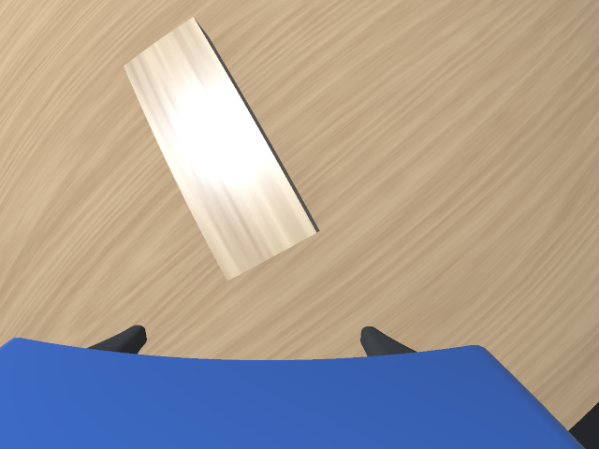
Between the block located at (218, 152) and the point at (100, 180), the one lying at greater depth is the point at (100, 180).
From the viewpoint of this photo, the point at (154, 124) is 13.0 centimetres away.
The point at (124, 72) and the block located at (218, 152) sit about 8.1 centimetres from each other.
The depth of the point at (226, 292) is 14.8 centimetres.
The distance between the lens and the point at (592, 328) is 12.9 centimetres.
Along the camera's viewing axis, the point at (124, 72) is 15.2 centimetres out.
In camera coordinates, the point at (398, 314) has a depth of 14.0 centimetres.
